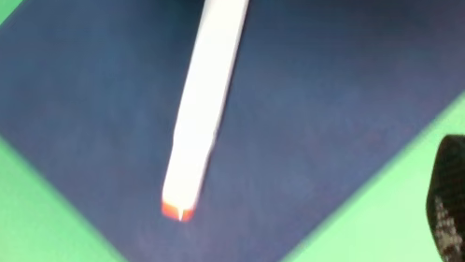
- Which way should the end effector shift to line up with the dark blue notebook at pixel 351,58, left or right?
- right
- What is the remaining forward travel for the fingers to reach the dark blue notebook at pixel 351,58?
- 11.7 centimeters
